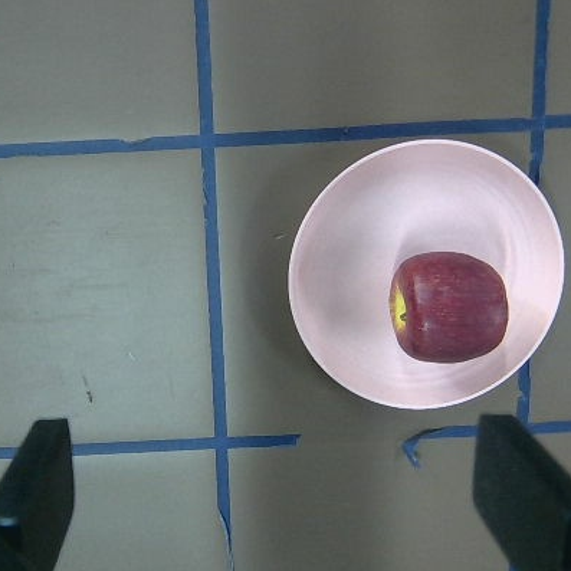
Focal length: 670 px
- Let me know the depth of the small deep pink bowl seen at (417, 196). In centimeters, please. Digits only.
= 49
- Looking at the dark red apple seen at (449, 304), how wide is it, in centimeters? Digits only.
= 7
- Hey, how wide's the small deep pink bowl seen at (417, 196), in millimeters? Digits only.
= 196
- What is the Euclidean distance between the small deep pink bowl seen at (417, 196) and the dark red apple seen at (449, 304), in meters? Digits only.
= 0.10
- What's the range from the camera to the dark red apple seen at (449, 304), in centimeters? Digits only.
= 43
